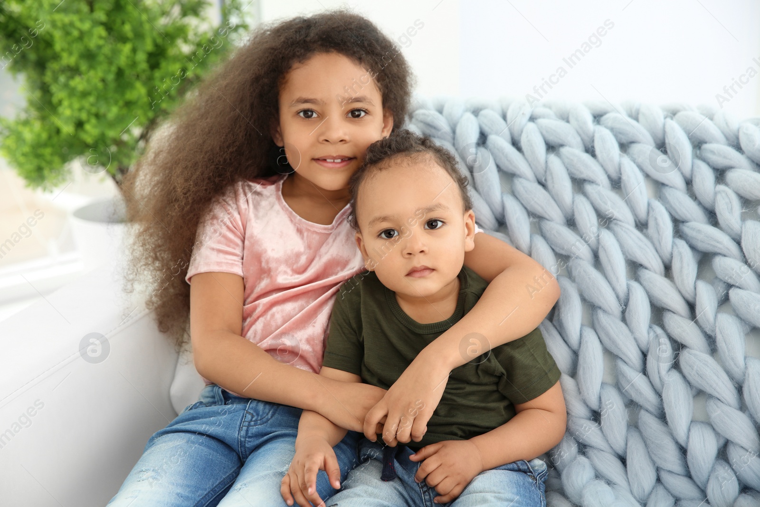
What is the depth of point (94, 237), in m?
1.30
